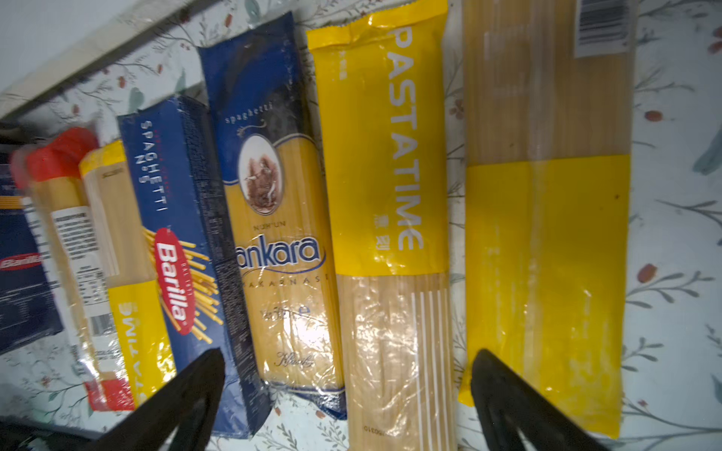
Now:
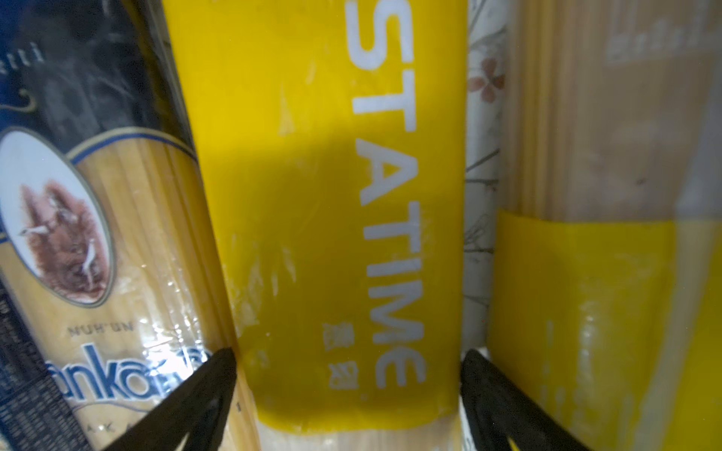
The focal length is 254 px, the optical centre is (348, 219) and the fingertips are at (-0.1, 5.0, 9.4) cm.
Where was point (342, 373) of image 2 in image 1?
[382, 241]
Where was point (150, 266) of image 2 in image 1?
[296, 194]
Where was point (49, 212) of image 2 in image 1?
[259, 169]
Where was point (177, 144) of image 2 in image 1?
[312, 141]
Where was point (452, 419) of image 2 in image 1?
[440, 278]
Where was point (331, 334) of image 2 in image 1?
[378, 220]
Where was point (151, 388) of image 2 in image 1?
[287, 258]
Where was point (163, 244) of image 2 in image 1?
[302, 184]
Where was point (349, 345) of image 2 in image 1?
[386, 226]
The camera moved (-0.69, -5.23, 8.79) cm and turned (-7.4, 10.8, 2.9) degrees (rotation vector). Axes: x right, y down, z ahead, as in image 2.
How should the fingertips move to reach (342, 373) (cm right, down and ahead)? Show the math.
Match in image 1: (382, 241)
Lens distortion: small
Corrected for the turn = (382, 241) rotated by (7.4, -10.8, -2.9) degrees = (334, 207)
Parallax in y = 207 − 373 = -166 px
Pixels from centre = 207 − 219 = -12 px
Depth = (focal length × move down − pixels from centre × move ahead) / parallax = (254 × (-5.23) − (-12) × 8.79) / (-166) = (-1328.42 − (-105.48)) / (-166) = -1222.94 / (-166) = 7.4 cm
Right of the camera ≈ -0.1 cm
Down from the camera ≈ 4.2 cm
From the fingertips = (right, down, depth) − fingertips = (-0.1, 4.2, 7.4) − (-0.1, 5.0, 9.4) = (0.0, -0.8, -2.0) cm
Would the fingertips close on that exact spot? maybe
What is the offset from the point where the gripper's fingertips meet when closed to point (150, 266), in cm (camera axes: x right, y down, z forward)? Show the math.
Match in image 1: (296, 194)
Lens distortion: small
Corrected for the turn = (296, 194) rotated by (7.4, -10.8, -2.9) degrees = (239, 162)
Parallax in y = 162 − 266 = -104 px
Pixels from centre = 162 − 219 = -57 px
Depth = (focal length × move down − pixels from centre × move ahead) / parallax = (254 × (-5.23) − (-57) × 8.79) / (-104) = (-1328.42 − (-501.03)) / (-104) = -827.39 / (-104) = 8.0 cm
Right of the camera = (x − centre x) × depth / focal length = (150 − 348) × 8.0 / 254 = -6.2 cm
Down from the camera = (y − centre y) × depth / focal length = (266 − 219) × 8.0 / 254 = 1.5 cm
From the fingertips = (right, down, depth) − fingertips = (-6.2, 1.5, 8.0) − (-0.1, 5.0, 9.4) = (-6.1, -3.5, -1.4) cm
Would the fingertips close on that exact spot? no
